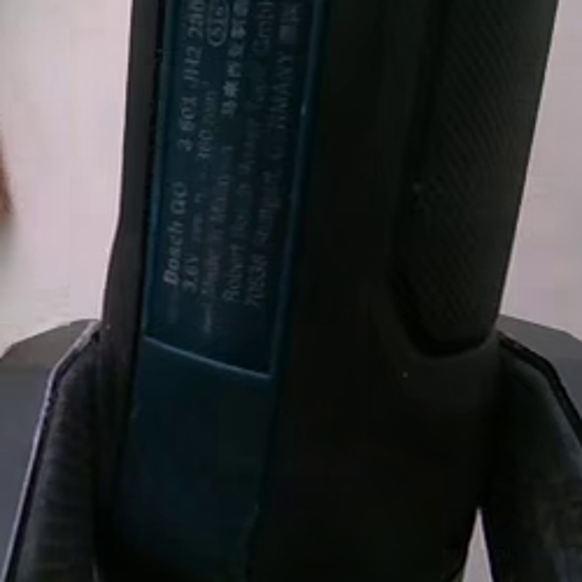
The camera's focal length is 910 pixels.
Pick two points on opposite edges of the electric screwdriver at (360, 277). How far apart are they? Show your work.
Actual span ≈ 3.2 cm
Opposite edges: (113, 256), (500, 289)
Span in the image = √((500 − 113)² + (289 − 256)²) = 388 px
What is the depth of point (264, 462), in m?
0.074
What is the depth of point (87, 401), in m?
0.082
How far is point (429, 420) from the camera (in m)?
0.075
